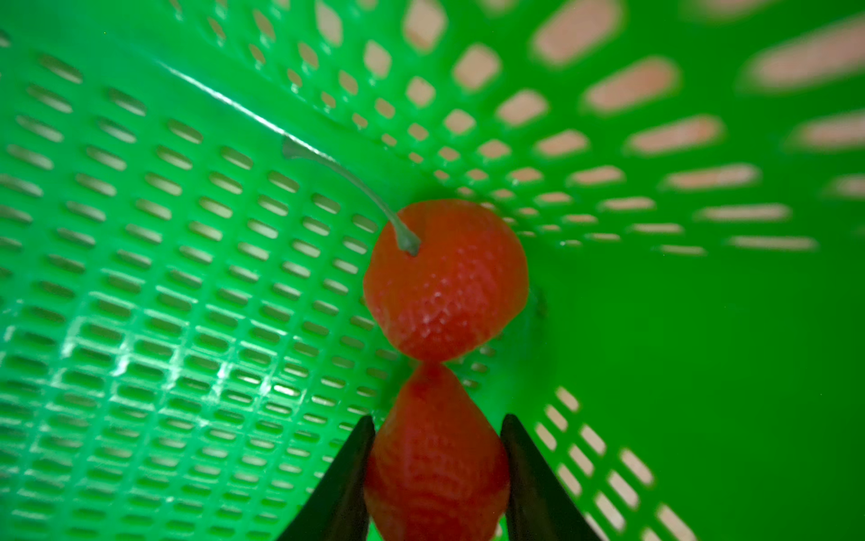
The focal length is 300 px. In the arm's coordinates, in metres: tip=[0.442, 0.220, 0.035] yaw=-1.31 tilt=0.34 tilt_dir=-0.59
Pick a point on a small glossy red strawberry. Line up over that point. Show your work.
Small glossy red strawberry: pixel (435, 472)
Where the gripper would land: (433, 438)
Gap right in the image ≈ -0.005 m
Gap up in the image ≈ 0.010 m, ignoring height (the point only appears below the landing spot because of the viewpoint)
Image right, in the arm's axes = (cos(yaw), sin(yaw)) = (cos(-1.31), sin(-1.31)) = (0.258, -0.966)
Image up, in the arm's axes = (-sin(yaw), cos(yaw)) = (0.966, 0.258)
Move = gap right × image right + gap up × image up = -0.005 × (0.258, -0.966) + 0.010 × (0.966, 0.258) = (0.008, 0.007) m
Target = tip + move = (0.442, 0.220) + (0.008, 0.007) = (0.450, 0.227) m
Length of the move = √(0.008² + 0.007²) = 0.011 m
Lined up before the move (within 0.02 m)? 0.011 < 0.02, so yes
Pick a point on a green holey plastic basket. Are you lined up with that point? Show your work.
Green holey plastic basket: pixel (140, 280)
Where the gripper would land: (433, 438)
Gap right in the image ≈ -0.089 m
Gap up in the image ≈ 0.043 m
Image right, in the arm's axes = (cos(yaw), sin(yaw)) = (cos(-1.31), sin(-1.31)) = (0.258, -0.966)
Image up, in the arm's axes = (-sin(yaw), cos(yaw)) = (0.966, 0.258)
Move = gap right × image right + gap up × image up = -0.089 × (0.258, -0.966) + 0.043 × (0.966, 0.258) = (0.019, 0.097) m
Target = tip + move = (0.442, 0.220) + (0.019, 0.097) = (0.461, 0.317) m
Length of the move = √(0.019² + 0.097²) = 0.099 m
Lined up (within 0.02 m)? 0.099 ≥ 0.02, so no
